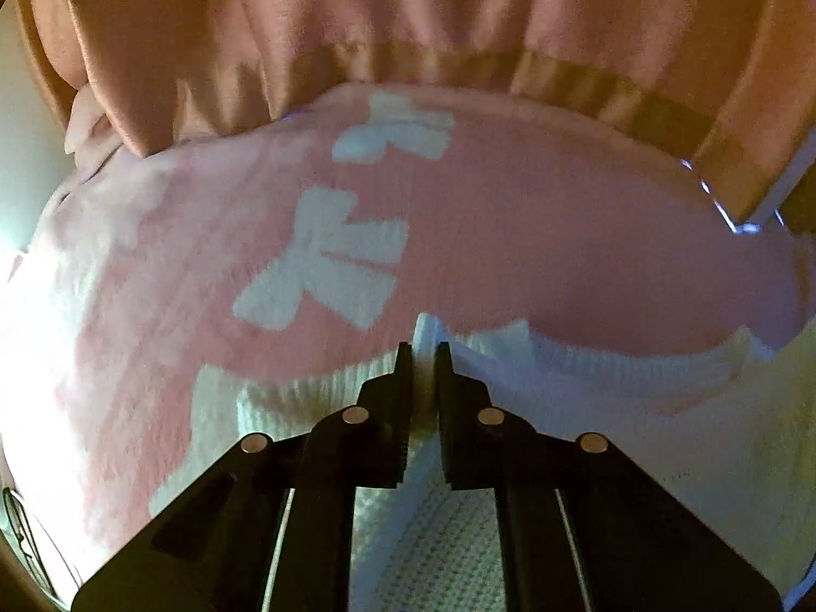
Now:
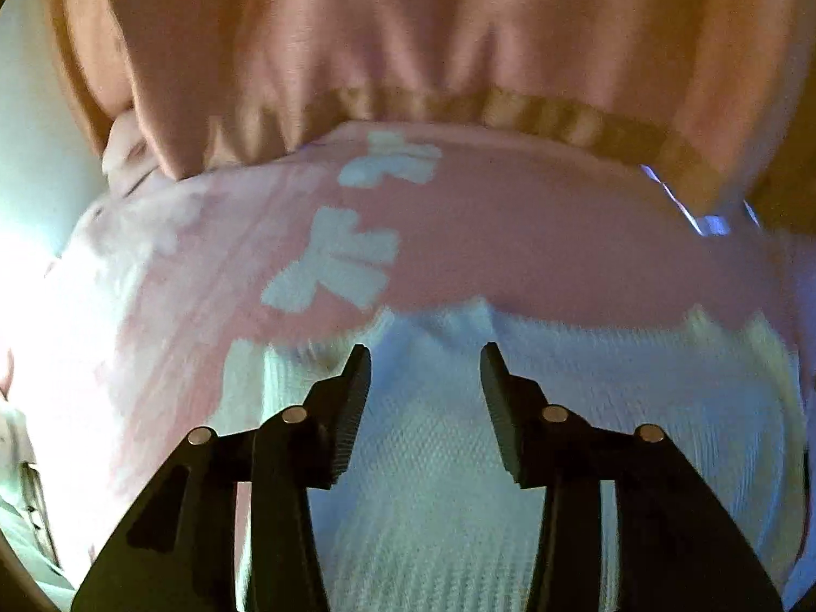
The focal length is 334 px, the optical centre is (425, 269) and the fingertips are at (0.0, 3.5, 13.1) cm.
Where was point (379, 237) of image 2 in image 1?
[381, 228]
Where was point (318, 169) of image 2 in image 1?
[306, 140]
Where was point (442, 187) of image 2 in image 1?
[458, 165]
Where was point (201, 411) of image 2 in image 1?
[168, 452]
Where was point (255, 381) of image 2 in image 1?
[228, 422]
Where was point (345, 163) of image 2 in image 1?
[340, 132]
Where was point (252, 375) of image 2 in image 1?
[223, 413]
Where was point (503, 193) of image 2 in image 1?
[533, 175]
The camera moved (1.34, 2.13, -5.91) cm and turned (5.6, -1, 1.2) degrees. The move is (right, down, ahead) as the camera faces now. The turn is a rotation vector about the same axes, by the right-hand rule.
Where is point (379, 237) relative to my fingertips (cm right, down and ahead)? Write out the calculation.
Match in image 1: (381, 228)
Lens distortion: small
Corrected for the turn = (381, 228) rotated by (-5.6, 1, -1.2) degrees = (387, 262)
Shift in y = 262 - 237 = 25 px
Pixels from centre = 262 - 269 = -7 px
Depth = (focal length × move down - pixels from centre × move ahead) / shift = (334 × 2.13 - (-7) × (-5.91)) / 25 = (711.42 - 41.37) / 25 = 670.05 / 25 = 26.8 cm
Right of the camera = (x - centre x) × depth / focal length = (379 - 425) × 26.8 / 334 = -3.7 cm
Down from the camera = (y - centre y) × depth / focal length = (237 - 269) × 26.8 / 334 = -2.6 cm
From the fingertips = (right, down, depth) - fingertips = (-3.7, -2.6, 26.8) - (0.0, 3.5, 13.1) = (-3.7, -6.1, 13.7) cm
If I closed now, would that point be between the fingertips? no
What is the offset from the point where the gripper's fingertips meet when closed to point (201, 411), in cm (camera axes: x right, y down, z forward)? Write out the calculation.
Match in image 1: (168, 452)
Lens distortion: too large to triangulate
Depth ≈ 17.9 cm
Right of the camera ≈ -15.7 cm
Down from the camera ≈ 9.9 cm
From the fingertips = (right, down, depth) - fingertips = (-15.7, 9.9, 17.9) - (0.0, 3.5, 13.1) = (-15.7, 6.4, 4.8) cm
If I closed now, would that point be between the fingertips? no
